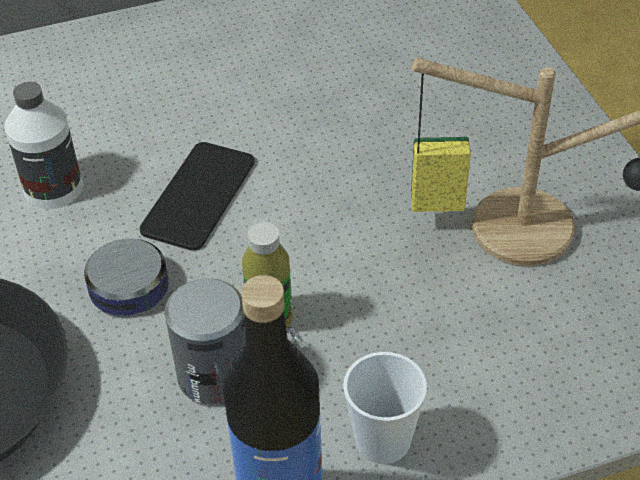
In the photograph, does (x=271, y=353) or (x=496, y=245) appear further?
(x=496, y=245)

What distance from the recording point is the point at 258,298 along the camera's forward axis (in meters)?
0.809

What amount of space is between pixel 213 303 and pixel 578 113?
57.1 cm

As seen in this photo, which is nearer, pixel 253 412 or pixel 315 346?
pixel 253 412

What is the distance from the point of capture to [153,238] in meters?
1.256

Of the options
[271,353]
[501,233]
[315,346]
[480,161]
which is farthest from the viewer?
[480,161]

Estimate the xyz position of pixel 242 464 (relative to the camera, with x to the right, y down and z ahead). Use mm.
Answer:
(-63, 184, 933)

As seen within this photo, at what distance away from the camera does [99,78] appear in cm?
145.0

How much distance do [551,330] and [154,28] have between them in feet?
2.261

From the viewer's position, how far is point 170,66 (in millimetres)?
1464

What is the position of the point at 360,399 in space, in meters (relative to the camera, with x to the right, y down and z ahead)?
(0.038, 0.148, 1.060)

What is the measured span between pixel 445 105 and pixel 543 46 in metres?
0.176

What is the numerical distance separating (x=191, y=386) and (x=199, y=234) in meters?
0.218

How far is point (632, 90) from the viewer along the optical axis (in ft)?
8.793

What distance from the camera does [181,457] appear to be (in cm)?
107.0

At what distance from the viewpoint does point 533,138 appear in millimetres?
1150

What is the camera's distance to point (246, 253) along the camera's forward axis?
1.107 meters
